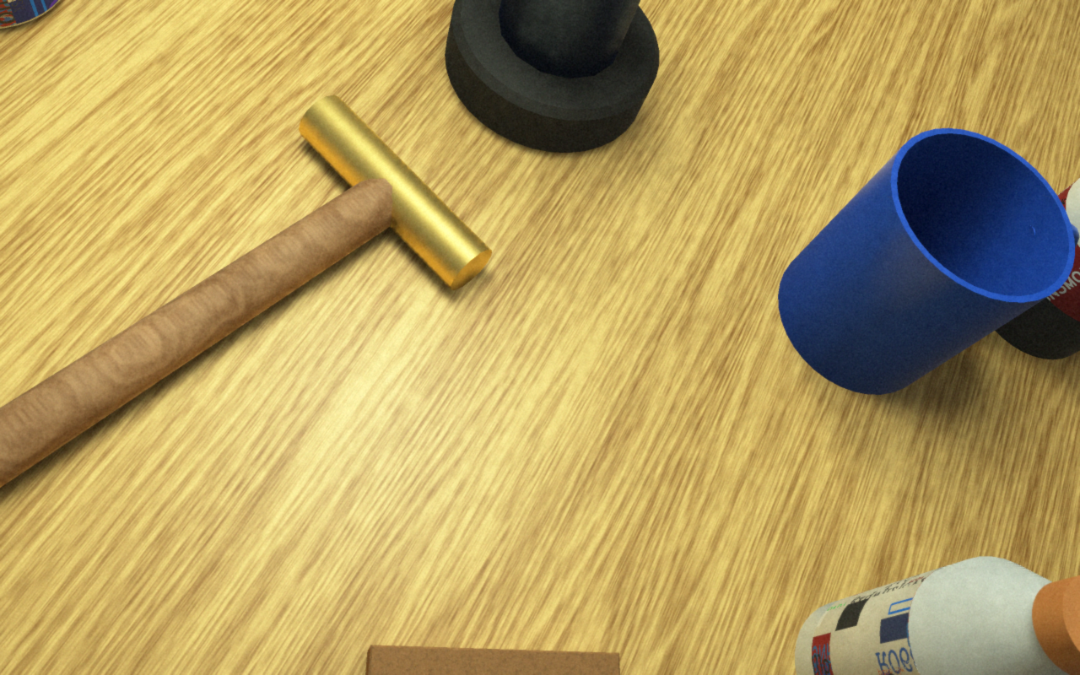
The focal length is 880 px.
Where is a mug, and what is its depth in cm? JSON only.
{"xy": [896, 291], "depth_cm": 39.0}
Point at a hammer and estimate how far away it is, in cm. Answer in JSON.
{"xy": [249, 286], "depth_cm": 37.9}
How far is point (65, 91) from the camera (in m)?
0.426
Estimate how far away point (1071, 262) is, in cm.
38.7
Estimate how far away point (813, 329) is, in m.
0.444
